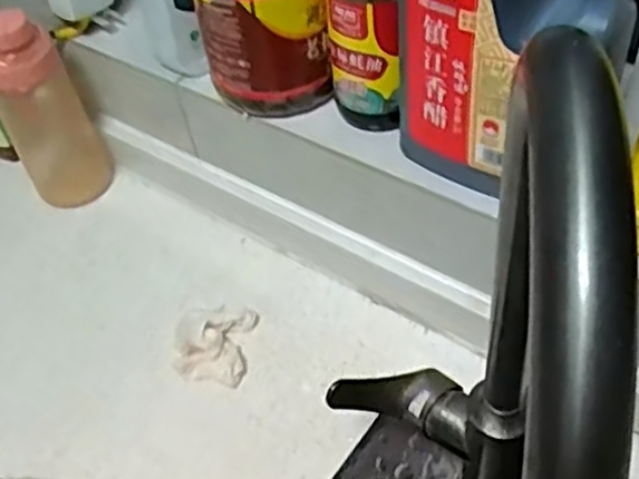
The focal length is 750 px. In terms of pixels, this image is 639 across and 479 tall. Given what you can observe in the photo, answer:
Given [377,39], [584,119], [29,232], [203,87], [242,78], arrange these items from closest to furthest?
1. [584,119]
2. [377,39]
3. [242,78]
4. [203,87]
5. [29,232]

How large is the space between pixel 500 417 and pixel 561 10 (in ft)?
0.771

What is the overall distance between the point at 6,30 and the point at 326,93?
0.904 feet

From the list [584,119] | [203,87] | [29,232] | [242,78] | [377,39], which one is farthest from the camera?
[29,232]

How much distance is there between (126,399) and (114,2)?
36.7cm

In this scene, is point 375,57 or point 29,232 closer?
point 375,57

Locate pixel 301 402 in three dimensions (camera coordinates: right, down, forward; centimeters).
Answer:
(-1.4, 12.7, 58.5)

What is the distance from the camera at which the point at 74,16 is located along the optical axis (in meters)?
0.685

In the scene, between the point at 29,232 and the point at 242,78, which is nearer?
the point at 242,78

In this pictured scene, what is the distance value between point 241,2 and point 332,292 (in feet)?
0.854

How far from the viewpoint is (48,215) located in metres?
0.749

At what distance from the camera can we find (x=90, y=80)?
74.9 centimetres

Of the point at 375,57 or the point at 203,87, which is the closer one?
the point at 375,57

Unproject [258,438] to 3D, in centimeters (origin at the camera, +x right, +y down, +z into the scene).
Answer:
(-4.6, 14.9, 56.6)

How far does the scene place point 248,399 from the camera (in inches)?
23.24

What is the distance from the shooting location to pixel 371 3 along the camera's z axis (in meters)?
0.498

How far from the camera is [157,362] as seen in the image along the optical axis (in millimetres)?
619

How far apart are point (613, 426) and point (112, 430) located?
0.492 metres

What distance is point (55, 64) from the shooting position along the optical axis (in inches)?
27.12

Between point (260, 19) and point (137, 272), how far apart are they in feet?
0.889

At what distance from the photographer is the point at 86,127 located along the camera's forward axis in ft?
2.462

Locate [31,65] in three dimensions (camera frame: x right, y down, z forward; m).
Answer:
(-0.247, -0.150, 0.654)

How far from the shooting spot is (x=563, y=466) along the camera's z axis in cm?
16.1
